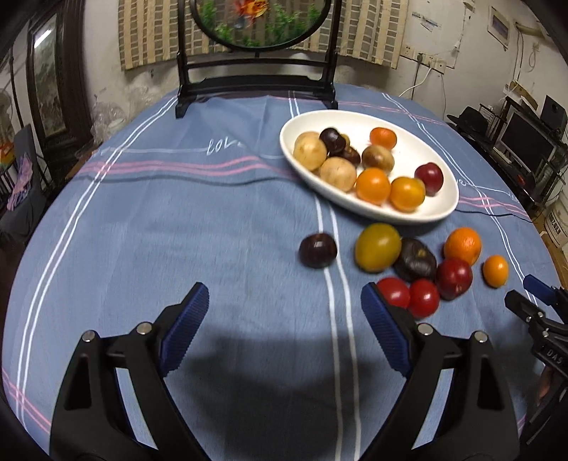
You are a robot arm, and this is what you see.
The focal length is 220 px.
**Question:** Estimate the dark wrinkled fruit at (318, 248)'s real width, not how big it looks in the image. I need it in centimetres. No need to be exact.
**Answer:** The dark wrinkled fruit at (318, 248): about 3cm.

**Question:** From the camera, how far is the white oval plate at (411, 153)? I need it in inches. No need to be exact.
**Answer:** It's 12in away.

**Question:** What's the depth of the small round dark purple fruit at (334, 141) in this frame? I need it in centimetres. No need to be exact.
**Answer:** Estimated at 23cm.

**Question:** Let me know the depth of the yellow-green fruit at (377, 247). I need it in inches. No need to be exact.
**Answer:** Roughly 6in from the viewpoint.

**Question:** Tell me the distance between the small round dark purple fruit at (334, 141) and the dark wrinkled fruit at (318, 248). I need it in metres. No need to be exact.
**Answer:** Best guess: 0.13m.

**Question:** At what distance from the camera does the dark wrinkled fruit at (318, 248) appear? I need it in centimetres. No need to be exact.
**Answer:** Somewhere near 17cm.

